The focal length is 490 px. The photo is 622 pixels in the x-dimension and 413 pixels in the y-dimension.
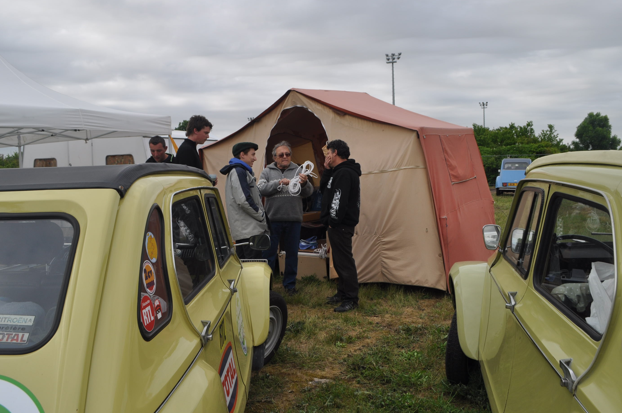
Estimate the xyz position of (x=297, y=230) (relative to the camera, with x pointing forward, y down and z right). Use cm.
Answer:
(634, 31, -18)

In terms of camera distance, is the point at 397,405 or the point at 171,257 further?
the point at 397,405

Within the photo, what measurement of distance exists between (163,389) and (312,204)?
26.1 feet

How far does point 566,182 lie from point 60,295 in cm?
191

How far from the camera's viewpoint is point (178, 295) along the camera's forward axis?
1.82 m

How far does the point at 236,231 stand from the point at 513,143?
33223 millimetres

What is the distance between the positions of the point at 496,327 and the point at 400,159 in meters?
3.98

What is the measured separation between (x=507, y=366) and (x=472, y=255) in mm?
4430

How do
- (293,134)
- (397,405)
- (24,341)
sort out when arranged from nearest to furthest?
(24,341), (397,405), (293,134)

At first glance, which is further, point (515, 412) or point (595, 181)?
point (515, 412)

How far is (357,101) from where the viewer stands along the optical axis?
327 inches

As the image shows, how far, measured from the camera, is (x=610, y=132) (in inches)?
1578

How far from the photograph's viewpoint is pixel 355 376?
4216 mm

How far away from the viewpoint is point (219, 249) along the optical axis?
116 inches

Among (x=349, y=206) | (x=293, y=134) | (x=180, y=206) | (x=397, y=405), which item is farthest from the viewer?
(x=293, y=134)

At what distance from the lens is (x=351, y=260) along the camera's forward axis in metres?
5.87

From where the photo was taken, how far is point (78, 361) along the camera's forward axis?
1331 mm

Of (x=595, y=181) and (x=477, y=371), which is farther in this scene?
(x=477, y=371)

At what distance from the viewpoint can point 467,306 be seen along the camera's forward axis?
3.17 m

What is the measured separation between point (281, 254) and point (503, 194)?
18204 millimetres

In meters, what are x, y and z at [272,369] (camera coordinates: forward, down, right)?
(4.32, 1.43, -0.34)

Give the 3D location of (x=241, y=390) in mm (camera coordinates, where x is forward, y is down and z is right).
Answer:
(2522, 939, -357)

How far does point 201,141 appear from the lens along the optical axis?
247 inches
